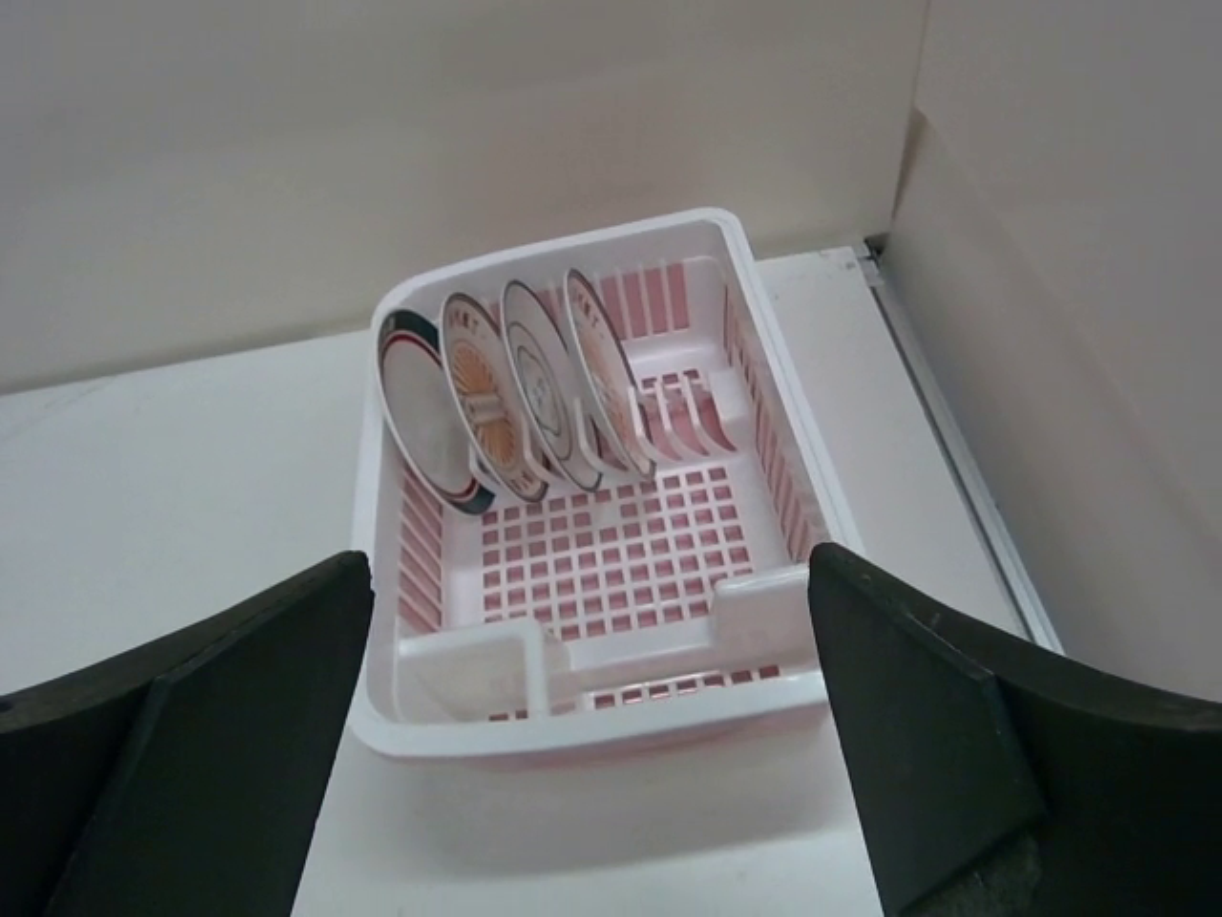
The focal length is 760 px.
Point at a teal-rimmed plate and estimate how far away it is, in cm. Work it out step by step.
Pixel: (422, 413)
Opposite edges: (390, 316), (457, 507)
Size in pixels = √((457 − 390)² + (507 − 316)²) = 202 px
Physical size ≈ 15.8 cm
Depth = focal length × physical size ÷ size in pixels = 760 × 15.8 ÷ 202 = 59.4 cm
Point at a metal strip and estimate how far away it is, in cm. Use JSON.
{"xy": [957, 438], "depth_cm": 66.4}
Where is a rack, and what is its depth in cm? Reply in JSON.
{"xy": [575, 734], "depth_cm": 39.7}
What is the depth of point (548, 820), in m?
0.52
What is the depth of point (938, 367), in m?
0.72
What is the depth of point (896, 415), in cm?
67.3
